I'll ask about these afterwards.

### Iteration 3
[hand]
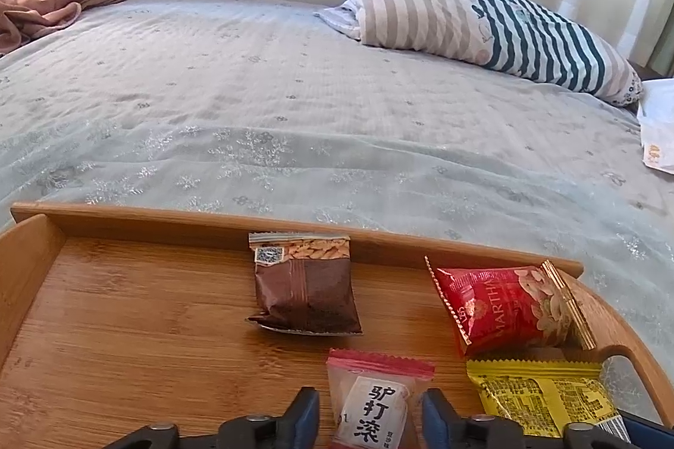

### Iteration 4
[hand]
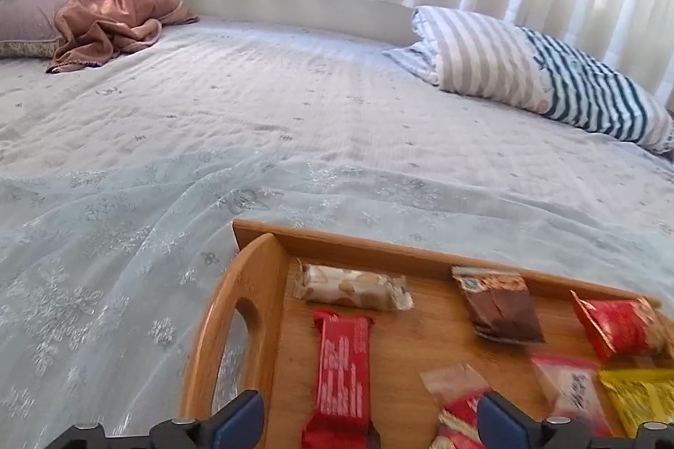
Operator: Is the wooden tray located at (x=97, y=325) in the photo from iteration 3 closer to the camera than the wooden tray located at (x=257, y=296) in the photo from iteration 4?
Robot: yes
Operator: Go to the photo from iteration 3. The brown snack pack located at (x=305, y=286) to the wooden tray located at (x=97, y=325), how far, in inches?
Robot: 4.1
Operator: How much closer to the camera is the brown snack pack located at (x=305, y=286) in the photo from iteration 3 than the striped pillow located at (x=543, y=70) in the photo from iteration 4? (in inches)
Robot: 31.6
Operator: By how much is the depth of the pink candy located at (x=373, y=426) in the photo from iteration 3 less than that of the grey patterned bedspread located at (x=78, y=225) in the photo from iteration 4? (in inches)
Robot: 4.0
